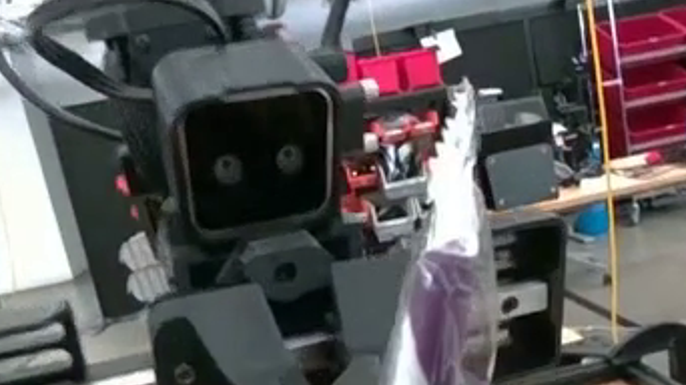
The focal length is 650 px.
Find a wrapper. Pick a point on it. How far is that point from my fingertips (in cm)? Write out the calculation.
Where the fingertips would meet: pixel (396, 383), depth ≈ 10.9 cm
Wrapper: pixel (440, 359), depth ≈ 7.9 cm
Ahead = object depth − fingertip depth = 7.9 − 10.9 = -3.0 cm
Right of the fingertips ≈ 0.2 cm
Down from the fingertips ≈ -0.8 cm
Distance = √(ahead² + right² + down²) = √((-3.0)² + 0.2² + (-0.8)²) = 3.1 cm
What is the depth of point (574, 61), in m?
4.79
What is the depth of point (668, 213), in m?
4.61
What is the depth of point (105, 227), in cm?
430.4
